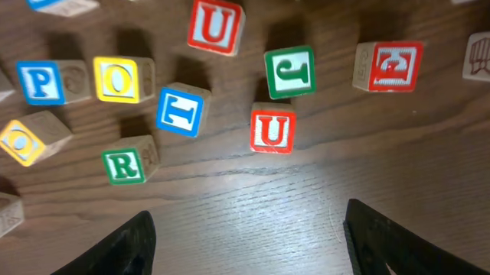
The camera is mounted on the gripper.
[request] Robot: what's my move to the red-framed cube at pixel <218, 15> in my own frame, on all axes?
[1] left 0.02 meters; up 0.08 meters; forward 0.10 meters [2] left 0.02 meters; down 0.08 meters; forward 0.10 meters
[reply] 1
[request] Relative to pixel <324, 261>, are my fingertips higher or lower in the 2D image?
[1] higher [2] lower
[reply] 1
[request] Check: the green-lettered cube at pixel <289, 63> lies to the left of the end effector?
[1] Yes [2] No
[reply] 2
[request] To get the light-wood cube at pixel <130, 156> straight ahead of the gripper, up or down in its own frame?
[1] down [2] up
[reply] 1
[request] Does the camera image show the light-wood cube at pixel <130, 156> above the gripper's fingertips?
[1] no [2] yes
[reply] 2
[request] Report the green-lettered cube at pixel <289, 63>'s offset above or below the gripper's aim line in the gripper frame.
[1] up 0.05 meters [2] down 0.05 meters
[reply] 1
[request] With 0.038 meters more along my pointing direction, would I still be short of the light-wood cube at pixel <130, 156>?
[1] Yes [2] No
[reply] 1
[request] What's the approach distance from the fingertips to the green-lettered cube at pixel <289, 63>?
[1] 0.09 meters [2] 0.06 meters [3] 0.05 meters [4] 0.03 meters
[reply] 1
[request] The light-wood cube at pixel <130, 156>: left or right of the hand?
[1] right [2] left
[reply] 2
